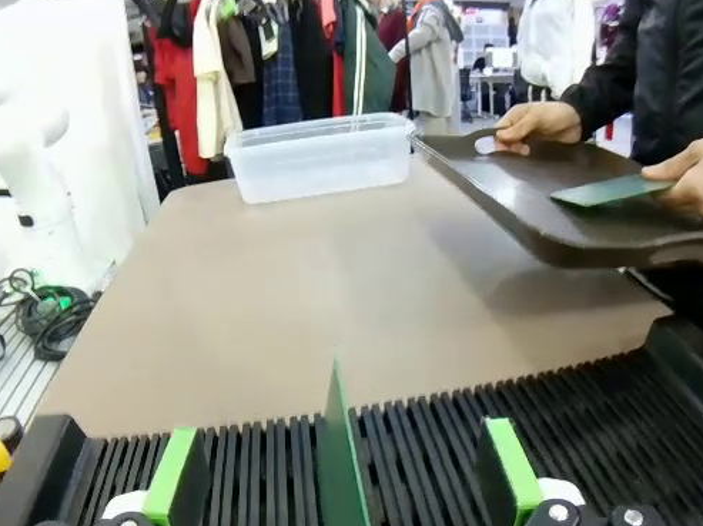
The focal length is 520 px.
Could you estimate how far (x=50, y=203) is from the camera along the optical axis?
86.2 cm

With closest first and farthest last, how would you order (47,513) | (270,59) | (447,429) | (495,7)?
(47,513) → (447,429) → (270,59) → (495,7)

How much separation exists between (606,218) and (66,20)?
199.7 cm

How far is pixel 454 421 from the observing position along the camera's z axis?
31.5cm

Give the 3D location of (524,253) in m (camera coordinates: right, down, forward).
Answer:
(0.203, -0.013, 0.584)

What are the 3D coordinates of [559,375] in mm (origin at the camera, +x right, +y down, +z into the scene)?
(150, 79, 343)

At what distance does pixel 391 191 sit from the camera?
0.870 metres

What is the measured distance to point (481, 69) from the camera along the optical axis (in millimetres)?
7199

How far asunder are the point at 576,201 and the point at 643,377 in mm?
190

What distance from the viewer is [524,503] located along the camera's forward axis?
107 mm

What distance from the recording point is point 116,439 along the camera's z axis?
1.027ft

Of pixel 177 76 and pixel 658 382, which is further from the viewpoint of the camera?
pixel 177 76

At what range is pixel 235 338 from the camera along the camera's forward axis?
46.7 cm

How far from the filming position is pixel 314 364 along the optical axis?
16.31 inches

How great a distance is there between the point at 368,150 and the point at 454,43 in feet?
8.936

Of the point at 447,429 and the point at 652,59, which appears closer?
the point at 447,429

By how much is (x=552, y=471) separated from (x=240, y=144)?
849 millimetres

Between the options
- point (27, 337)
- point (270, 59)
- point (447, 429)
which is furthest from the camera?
point (270, 59)

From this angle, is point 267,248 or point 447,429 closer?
point 447,429

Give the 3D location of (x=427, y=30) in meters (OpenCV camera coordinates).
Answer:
(0.481, -1.469, 3.013)

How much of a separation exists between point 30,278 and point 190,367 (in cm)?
63.0

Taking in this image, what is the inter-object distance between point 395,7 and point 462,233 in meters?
3.356

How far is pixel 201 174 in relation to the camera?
85.04 inches
